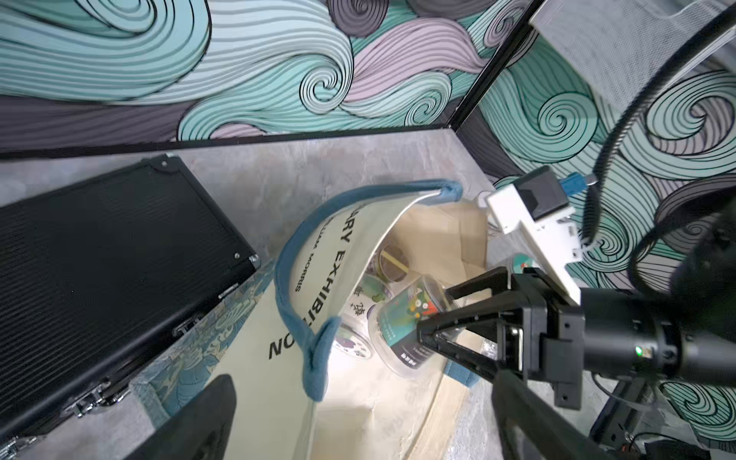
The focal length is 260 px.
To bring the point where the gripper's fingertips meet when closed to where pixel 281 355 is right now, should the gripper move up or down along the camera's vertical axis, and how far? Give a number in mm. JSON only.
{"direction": "down", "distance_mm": 31}

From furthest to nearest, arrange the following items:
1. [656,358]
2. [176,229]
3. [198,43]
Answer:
[198,43] → [176,229] → [656,358]

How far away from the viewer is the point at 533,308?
0.553 ft

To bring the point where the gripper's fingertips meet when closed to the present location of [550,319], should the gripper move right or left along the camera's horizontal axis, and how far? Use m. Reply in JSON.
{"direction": "right", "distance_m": 0.125}

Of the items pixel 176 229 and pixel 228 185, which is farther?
pixel 228 185

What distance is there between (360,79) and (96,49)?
0.418 metres

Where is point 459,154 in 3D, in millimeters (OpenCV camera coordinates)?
(280, -220, 751)

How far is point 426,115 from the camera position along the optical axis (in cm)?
77.1

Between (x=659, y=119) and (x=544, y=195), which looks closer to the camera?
(x=544, y=195)

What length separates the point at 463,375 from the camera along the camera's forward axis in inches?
12.71

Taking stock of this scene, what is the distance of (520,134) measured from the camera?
70.8cm

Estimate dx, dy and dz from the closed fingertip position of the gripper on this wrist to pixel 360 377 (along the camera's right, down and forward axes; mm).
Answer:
(-4, 126, 245)

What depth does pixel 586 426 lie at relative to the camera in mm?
464

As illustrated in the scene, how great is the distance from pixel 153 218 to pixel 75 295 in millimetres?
101

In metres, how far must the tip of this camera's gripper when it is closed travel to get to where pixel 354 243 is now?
0.105

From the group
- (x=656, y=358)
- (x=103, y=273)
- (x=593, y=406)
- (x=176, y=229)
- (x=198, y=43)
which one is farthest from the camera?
(x=593, y=406)

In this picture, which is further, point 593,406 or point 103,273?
point 593,406

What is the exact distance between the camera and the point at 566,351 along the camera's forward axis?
0.162 m

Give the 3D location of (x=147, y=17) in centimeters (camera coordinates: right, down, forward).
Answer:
(-27.5, -26.0, 32.8)

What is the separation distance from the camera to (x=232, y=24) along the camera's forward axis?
375 mm

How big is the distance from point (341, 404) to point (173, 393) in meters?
0.181

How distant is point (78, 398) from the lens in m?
0.232

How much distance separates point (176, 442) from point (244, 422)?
0.435 feet

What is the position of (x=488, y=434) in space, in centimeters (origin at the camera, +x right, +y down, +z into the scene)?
(19.3, 28.8, 39.5)

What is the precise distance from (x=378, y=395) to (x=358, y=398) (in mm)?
27

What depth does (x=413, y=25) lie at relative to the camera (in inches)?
20.33

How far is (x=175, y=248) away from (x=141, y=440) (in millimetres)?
189
